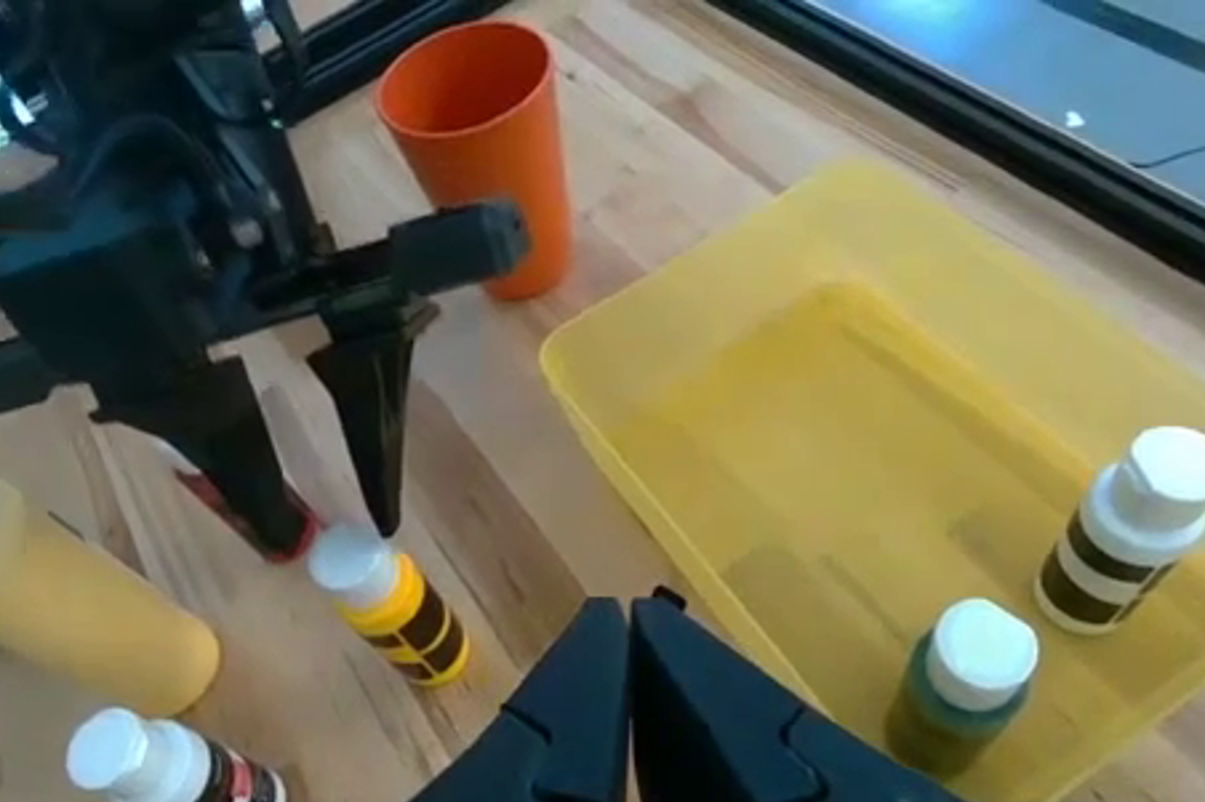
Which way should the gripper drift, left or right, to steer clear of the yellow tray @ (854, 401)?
left
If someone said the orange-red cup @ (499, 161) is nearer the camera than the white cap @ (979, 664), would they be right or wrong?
wrong
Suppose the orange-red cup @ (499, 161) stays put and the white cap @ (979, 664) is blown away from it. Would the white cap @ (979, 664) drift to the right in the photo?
yes
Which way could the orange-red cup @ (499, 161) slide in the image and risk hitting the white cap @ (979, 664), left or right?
right
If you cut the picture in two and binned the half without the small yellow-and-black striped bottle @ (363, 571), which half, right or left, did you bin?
right
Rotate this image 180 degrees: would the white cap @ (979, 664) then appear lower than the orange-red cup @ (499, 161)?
no
